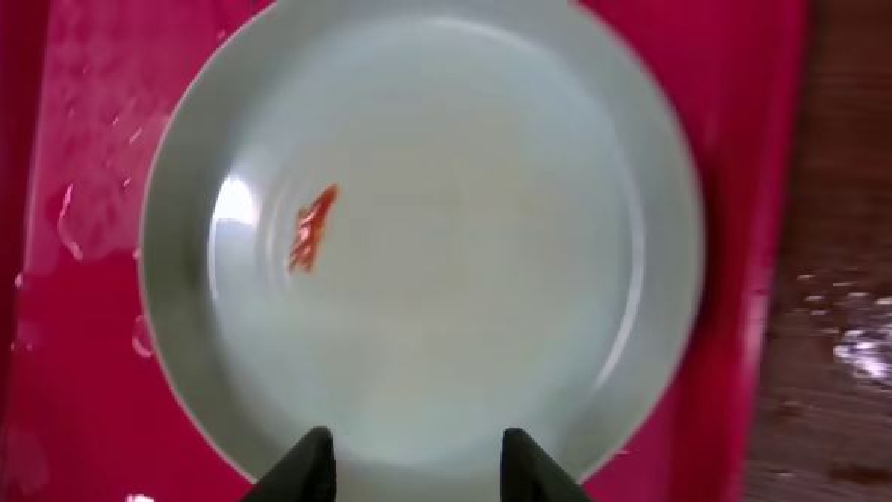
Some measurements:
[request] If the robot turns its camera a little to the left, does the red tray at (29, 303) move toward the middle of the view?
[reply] yes
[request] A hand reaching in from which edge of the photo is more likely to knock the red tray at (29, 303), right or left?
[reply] left
